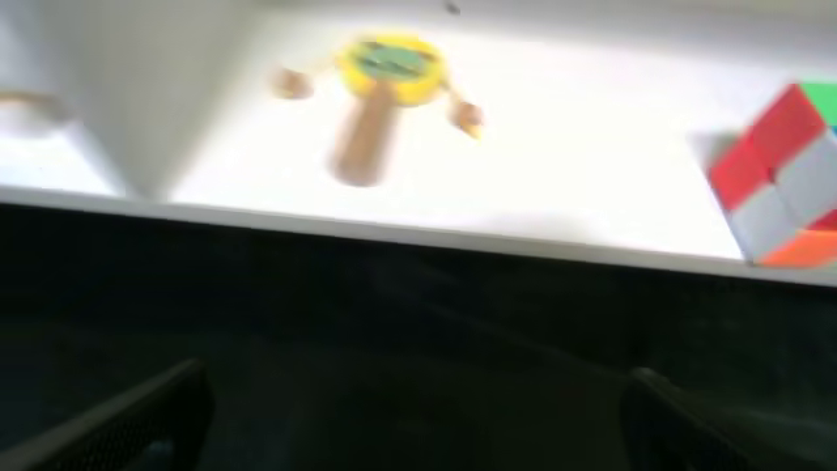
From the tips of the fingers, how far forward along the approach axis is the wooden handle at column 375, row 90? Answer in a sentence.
The wooden handle at column 375, row 90 lies ahead of the gripper tips, along the gripper axis, by 14.4 cm.

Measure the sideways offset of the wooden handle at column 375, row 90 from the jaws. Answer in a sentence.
The lateral shift required before the jaws line up with the wooden handle at column 375, row 90 is 3.0 cm left.

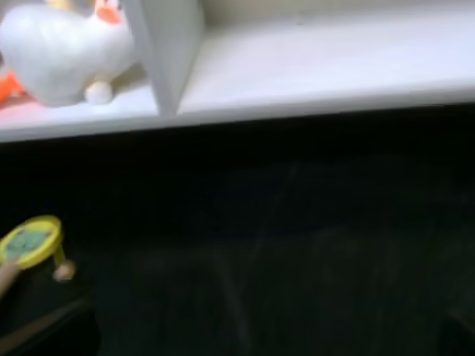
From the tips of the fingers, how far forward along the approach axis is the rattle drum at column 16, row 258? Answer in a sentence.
The rattle drum at column 16, row 258 lies ahead of the gripper tips, along the gripper axis, by 13.0 cm.

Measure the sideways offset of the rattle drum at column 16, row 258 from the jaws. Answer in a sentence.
The lateral shift required before the jaws line up with the rattle drum at column 16, row 258 is 21.2 cm left.

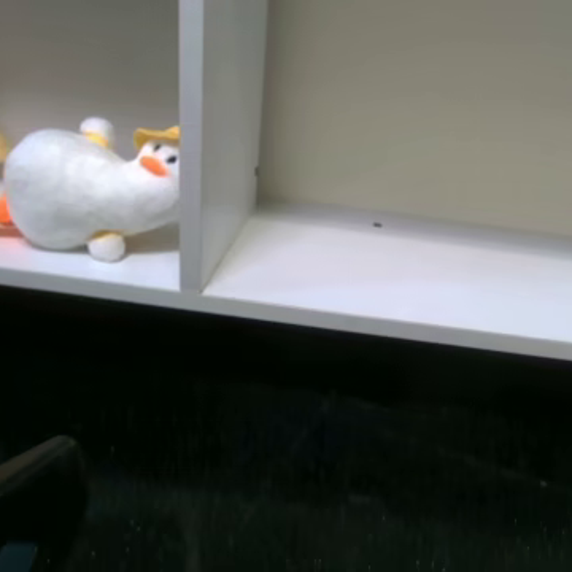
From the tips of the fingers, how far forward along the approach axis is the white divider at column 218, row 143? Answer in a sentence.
The white divider at column 218, row 143 lies ahead of the gripper tips, along the gripper axis, by 24.1 cm.

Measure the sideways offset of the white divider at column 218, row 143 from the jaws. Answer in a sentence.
The lateral shift required before the jaws line up with the white divider at column 218, row 143 is 8.8 cm left.

